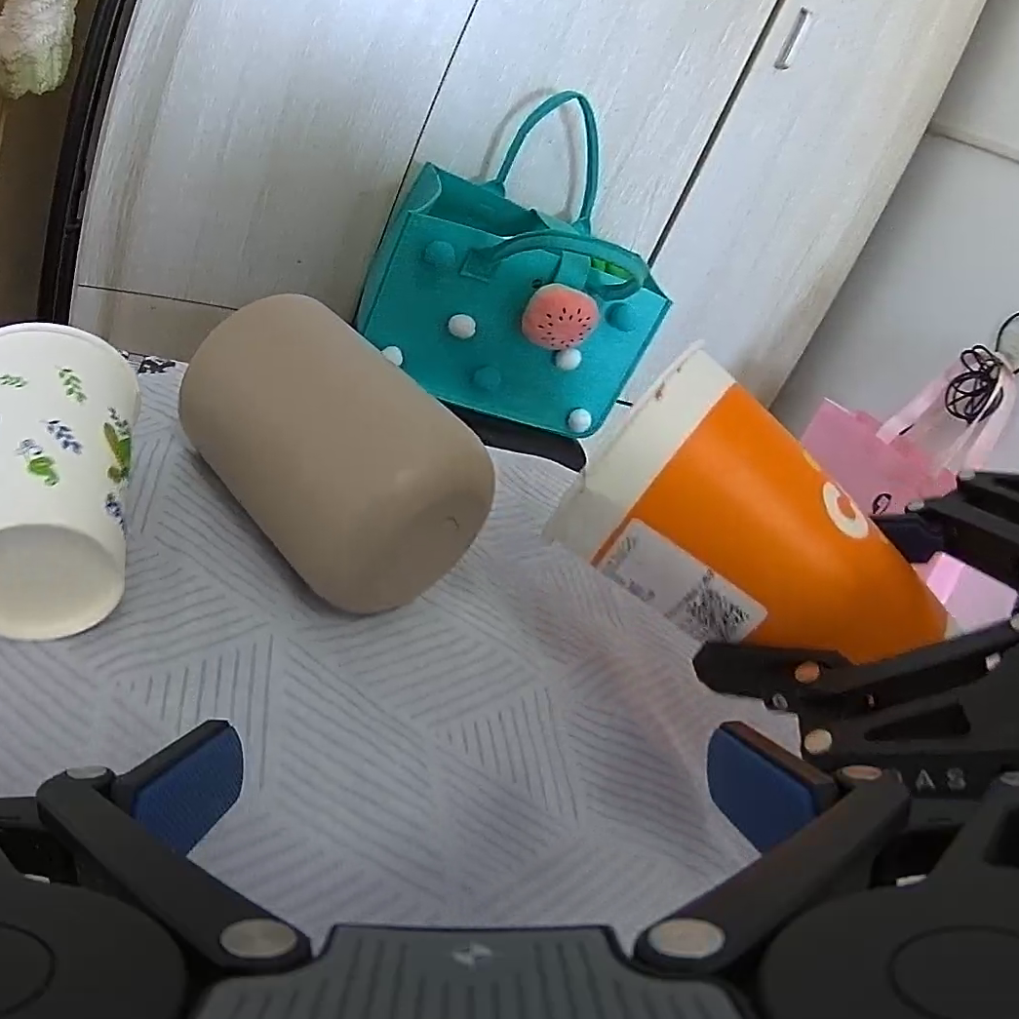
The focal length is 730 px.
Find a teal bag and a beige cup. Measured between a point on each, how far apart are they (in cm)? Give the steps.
Teal bag: at (515, 314), depth ~ 68.9 cm
Beige cup: at (352, 468), depth ~ 21.7 cm
Gap across the image ~ 22.8 cm
Depth gap = 68.9 - 21.7 = 47.2 cm
Total distance = sqrt(gap across the image**2 + depth gap**2) = sqrt(22.8**2 + 47.2**2) = 52.4 cm
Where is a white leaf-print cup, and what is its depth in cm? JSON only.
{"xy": [38, 407], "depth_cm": 17.8}
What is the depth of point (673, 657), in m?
0.308
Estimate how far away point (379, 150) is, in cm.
72.0
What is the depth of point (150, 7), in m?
0.536
